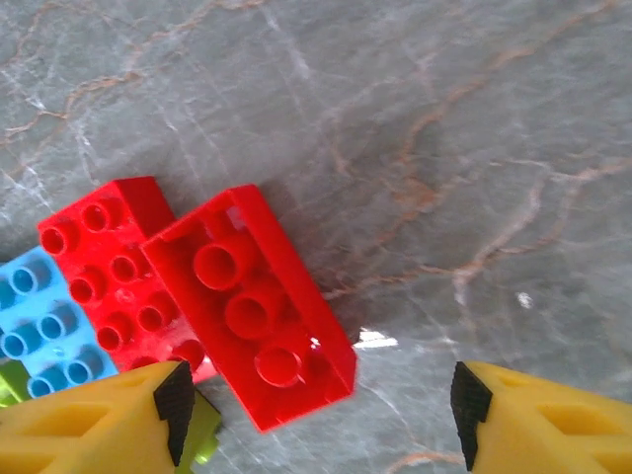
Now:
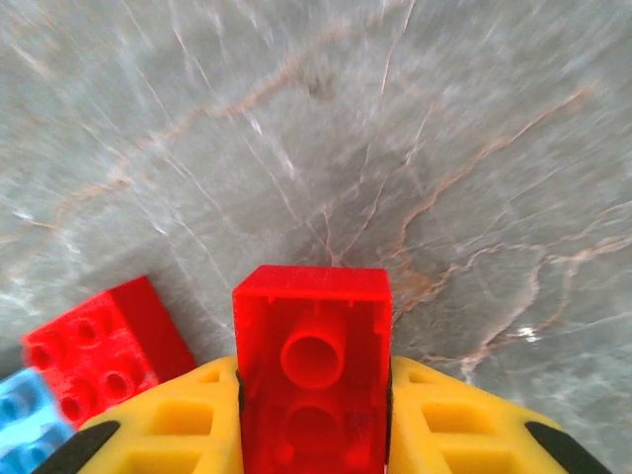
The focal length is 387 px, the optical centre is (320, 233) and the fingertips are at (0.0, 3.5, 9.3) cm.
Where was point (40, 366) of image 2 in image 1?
[54, 250]
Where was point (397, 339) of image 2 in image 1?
[395, 248]
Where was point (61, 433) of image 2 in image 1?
[73, 310]
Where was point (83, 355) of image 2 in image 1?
[93, 241]
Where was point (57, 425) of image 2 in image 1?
[69, 302]
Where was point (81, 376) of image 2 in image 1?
[91, 261]
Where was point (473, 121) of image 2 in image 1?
[493, 28]
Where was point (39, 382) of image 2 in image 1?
[52, 262]
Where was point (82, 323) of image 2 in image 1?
[93, 207]
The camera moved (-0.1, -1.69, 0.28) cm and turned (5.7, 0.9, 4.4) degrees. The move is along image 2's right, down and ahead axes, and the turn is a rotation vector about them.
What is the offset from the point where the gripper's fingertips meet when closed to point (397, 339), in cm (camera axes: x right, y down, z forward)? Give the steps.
Same point in image 1: (395, 248)
Lens distortion: small
With the camera's turn undone = (395, 248) rotated by (-5.7, -0.9, -4.4) degrees = (392, 281)
Shift in y = 281 - 339 = -58 px
Pixels from centre = 281 - 233 = 48 px
Depth = (focal length * move down - pixels from centre * move ahead) / shift = (387 * (-1.69) - 48 * 0.28) / (-58) = (-654.03 - 13.44) / (-58) = -667.47 / (-58) = 11.5 cm
Right of the camera = (x - centre x) * depth / focal length = (397 - 320) * 11.5 / 387 = 2.3 cm
Down from the camera = (y - centre y) * depth / focal length = (339 - 233) * 11.5 / 387 = 3.1 cm
Offset = (right, down, depth) - fingertips = (2.3, 3.1, 11.5) - (0.0, 3.5, 9.3) = (2.3, -0.4, 2.2) cm
If I closed now, would that point be between the fingertips? no
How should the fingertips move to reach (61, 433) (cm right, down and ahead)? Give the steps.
Same point in image 1: (73, 310)
Lens distortion: small
With the camera's turn undone = (73, 310) rotated by (-5.7, -0.9, -4.4) degrees = (66, 372)
Shift in y = 372 - 433 = -61 px
Pixels from centre = 372 - 233 = 139 px
Depth = (focal length * move down - pixels from centre * move ahead) / shift = (387 * (-1.69) - 139 * 0.28) / (-61) = (-654.03 - 38.92) / (-61) = -692.95 / (-61) = 11.4 cm
Right of the camera = (x - centre x) * depth / focal length = (61 - 320) * 11.4 / 387 = -7.6 cm
Down from the camera = (y - centre y) * depth / focal length = (433 - 233) * 11.4 / 387 = 5.9 cm
Offset = (right, down, depth) - fingertips = (-7.6, 5.9, 11.4) - (0.0, 3.5, 9.3) = (-7.6, 2.4, 2.1) cm
If I closed now, would that point be between the fingertips? no
